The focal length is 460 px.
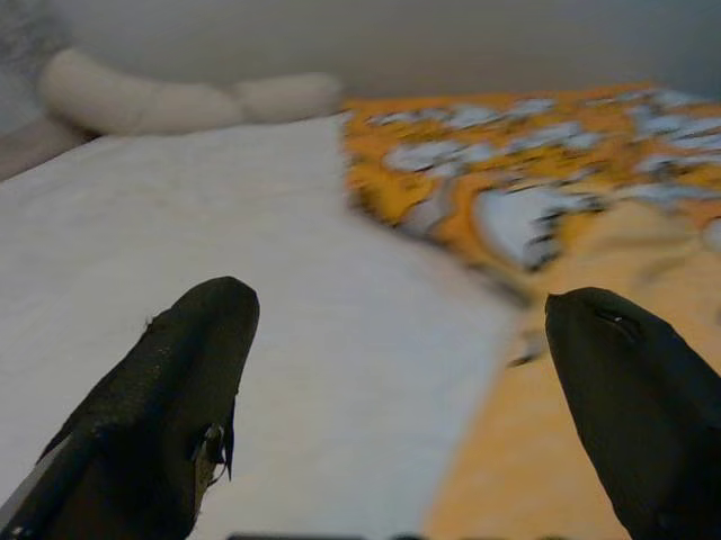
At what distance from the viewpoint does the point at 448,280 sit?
19.77 inches

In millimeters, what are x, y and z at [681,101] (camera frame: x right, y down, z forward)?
(678, -372, 992)

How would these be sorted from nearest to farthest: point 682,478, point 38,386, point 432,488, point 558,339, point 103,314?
point 682,478 < point 558,339 < point 432,488 < point 38,386 < point 103,314

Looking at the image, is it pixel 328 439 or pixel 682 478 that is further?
pixel 328 439

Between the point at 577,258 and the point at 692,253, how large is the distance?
114mm

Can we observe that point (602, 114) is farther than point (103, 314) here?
Yes

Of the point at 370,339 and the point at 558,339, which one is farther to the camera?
the point at 370,339

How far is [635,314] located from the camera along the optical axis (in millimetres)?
79

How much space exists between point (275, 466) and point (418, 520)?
0.10m

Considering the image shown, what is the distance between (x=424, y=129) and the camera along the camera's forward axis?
971 millimetres

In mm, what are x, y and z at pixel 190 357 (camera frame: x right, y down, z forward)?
(-26, 12, 69)

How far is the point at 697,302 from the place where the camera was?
14.68 inches

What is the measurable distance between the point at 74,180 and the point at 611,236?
928 mm

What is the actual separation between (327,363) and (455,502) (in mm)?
161

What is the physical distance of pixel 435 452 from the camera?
0.32m

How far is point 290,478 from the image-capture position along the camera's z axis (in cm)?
31.5

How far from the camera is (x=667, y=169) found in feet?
2.26

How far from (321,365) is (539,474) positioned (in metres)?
0.19

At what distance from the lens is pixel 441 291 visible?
19.16 inches

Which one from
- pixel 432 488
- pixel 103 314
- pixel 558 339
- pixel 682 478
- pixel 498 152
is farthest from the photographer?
pixel 498 152

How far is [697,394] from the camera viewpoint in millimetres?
62

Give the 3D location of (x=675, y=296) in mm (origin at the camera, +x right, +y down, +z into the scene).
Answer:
(254, 18, 379)

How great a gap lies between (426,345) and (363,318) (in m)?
0.07
